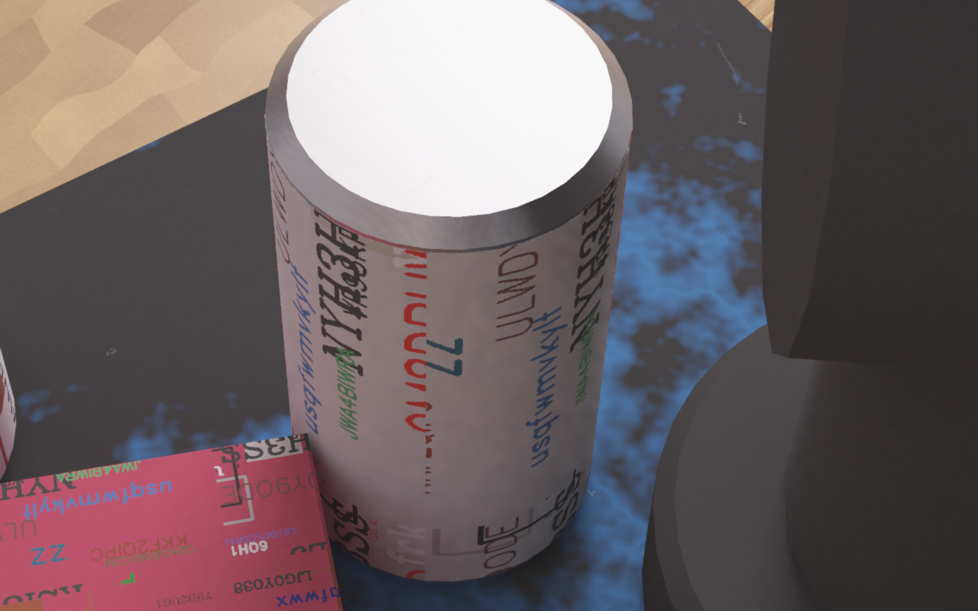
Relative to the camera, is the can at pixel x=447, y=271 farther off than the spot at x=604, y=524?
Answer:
Nope.
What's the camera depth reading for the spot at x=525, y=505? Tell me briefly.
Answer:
Approximately 43.2 centimeters.
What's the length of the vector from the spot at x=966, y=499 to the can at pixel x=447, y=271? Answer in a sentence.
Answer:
It's about 9.7 centimeters.
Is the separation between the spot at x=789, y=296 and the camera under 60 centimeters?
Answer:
Yep.
